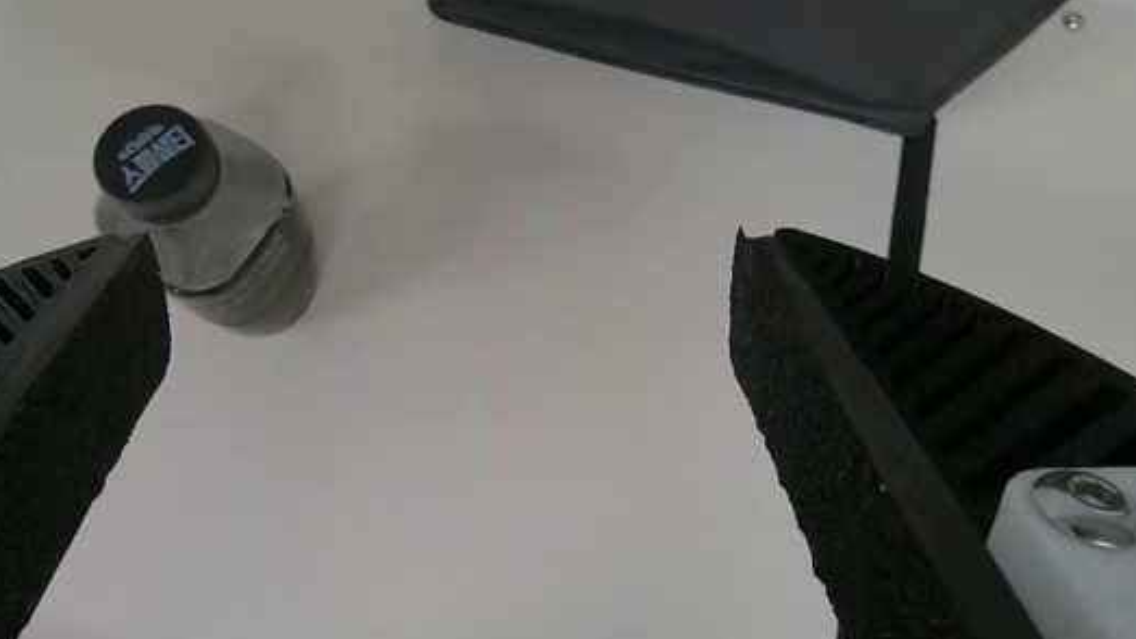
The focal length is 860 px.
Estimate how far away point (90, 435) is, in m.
0.09
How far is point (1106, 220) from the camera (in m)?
0.48
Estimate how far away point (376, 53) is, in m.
0.49
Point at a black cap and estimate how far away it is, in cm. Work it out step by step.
Position in the image: (157, 157)
Edges: (116, 120), (200, 205)
Size in the image = sqrt((200 - 116)^2 + (205 - 120)^2) = 120 px
True size: about 4.1 cm
Distance = focal length * true size / size in the image = 860 * 4.1 / 120 = 29.4 cm
